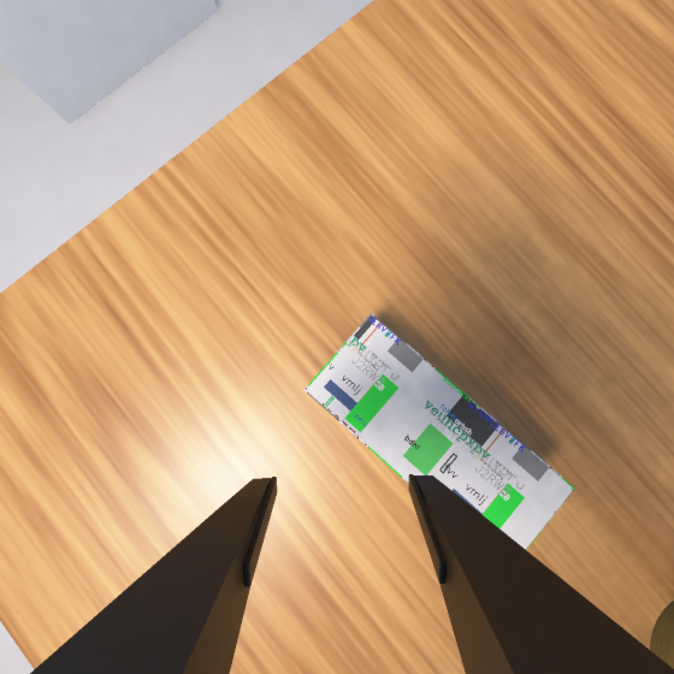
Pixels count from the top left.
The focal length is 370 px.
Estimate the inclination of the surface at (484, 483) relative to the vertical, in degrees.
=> 90
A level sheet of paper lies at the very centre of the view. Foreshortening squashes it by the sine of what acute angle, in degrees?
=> 85
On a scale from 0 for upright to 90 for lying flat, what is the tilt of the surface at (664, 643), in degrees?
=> 0
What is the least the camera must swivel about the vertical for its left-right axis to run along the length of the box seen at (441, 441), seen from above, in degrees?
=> 41
